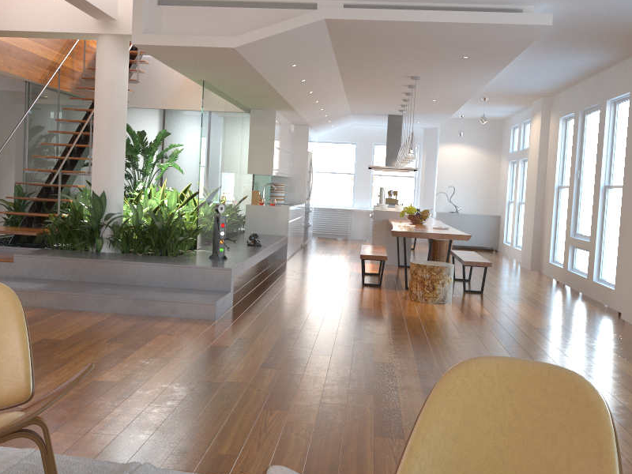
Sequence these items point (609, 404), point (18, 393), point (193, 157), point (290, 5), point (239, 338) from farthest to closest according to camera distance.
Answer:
point (193, 157)
point (290, 5)
point (239, 338)
point (609, 404)
point (18, 393)

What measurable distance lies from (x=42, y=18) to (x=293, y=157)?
6.59 m

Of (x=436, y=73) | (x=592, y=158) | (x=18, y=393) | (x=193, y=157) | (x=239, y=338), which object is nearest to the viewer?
(x=18, y=393)

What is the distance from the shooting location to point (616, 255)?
788 cm

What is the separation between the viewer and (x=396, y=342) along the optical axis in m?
5.40

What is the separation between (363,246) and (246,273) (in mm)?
1655

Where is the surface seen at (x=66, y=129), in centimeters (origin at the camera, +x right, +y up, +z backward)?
(-354, 153, -984)

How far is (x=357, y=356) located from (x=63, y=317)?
96.4 inches

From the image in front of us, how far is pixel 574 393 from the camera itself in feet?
5.85

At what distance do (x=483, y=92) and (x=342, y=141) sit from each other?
525 cm

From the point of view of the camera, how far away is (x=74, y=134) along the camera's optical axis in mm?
8850

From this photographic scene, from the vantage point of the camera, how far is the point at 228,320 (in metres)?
5.87

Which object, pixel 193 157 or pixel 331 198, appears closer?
pixel 193 157

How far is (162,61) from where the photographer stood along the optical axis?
6598 mm

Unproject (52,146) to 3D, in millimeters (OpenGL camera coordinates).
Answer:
(-3587, 1231, -9438)

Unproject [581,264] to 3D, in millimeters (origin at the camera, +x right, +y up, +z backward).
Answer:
(3428, -350, -9129)

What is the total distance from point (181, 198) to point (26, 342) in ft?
24.8

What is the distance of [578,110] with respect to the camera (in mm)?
9363

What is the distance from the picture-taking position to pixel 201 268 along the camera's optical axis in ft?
21.1

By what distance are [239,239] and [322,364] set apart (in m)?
5.09

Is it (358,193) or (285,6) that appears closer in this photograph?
(285,6)

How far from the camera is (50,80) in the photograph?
29.6 ft

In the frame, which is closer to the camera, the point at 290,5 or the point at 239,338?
the point at 239,338
